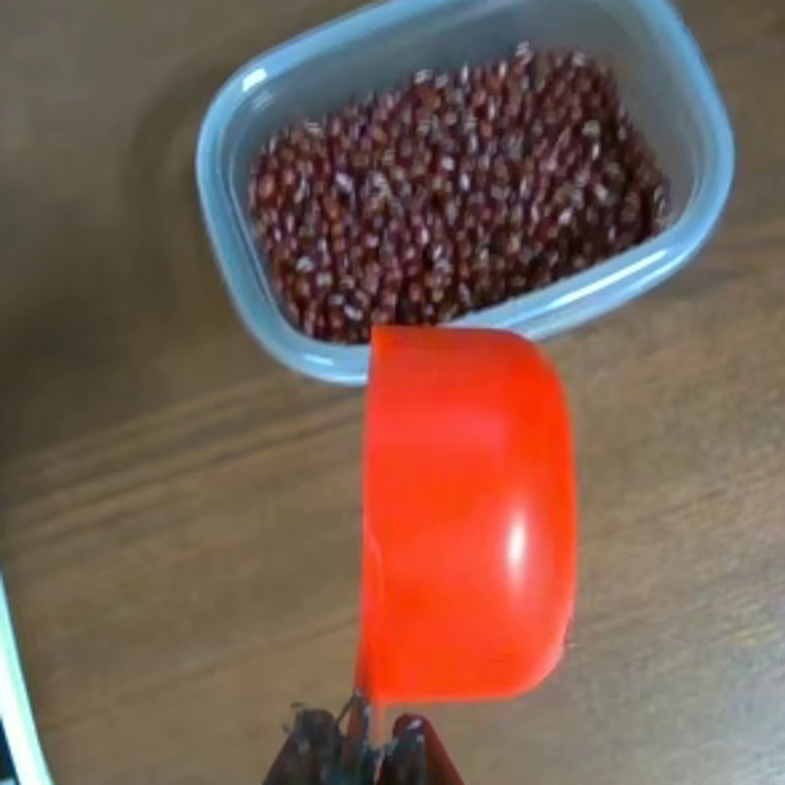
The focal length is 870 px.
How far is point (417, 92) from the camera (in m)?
0.303
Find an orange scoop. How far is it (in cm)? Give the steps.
Location: (465, 444)
Opposite edges: (465, 697), (473, 328)
Size in the image = √((473 - 465)² + (697 - 328)²) = 369 px
Physical size ≈ 4.4 cm
Depth = focal length · physical size / size in the image = 870 · 4.4 / 369 = 10.4 cm
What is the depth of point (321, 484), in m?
0.331
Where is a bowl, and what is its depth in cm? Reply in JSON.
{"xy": [583, 4], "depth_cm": 28.6}
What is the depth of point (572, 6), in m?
0.288
